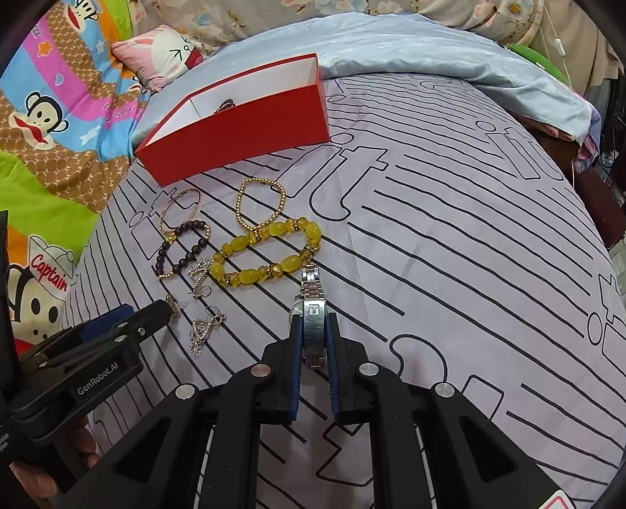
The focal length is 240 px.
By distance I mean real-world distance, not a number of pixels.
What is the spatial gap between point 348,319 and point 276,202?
115 millimetres

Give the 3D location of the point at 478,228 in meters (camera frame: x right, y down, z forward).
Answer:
(0.119, -0.019, 0.148)

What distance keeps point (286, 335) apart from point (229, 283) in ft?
0.197

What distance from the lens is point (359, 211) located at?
17.9 cm

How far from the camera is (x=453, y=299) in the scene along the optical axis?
0.425 ft

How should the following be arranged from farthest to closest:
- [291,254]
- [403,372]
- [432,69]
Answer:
1. [432,69]
2. [291,254]
3. [403,372]

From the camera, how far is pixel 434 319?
0.127 m

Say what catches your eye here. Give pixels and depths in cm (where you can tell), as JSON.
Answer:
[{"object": "light blue cover", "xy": [433, 47]}, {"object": "silver watch", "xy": [312, 313], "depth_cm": 11.6}, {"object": "grey striped sheet", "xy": [453, 253], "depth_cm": 14.4}]

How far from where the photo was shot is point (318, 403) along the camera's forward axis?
117mm

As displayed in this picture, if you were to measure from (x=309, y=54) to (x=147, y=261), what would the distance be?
354mm

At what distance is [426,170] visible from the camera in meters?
0.186

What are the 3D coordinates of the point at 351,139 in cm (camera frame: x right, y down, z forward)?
(3.9, -11.7, 22.9)

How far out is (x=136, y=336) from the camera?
0.113 meters

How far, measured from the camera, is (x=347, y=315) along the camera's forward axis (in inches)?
5.57

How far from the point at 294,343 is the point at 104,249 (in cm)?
31.5

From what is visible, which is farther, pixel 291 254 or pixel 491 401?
pixel 291 254

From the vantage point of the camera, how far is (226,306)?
0.537 feet

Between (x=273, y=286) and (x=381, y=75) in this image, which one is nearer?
(x=273, y=286)
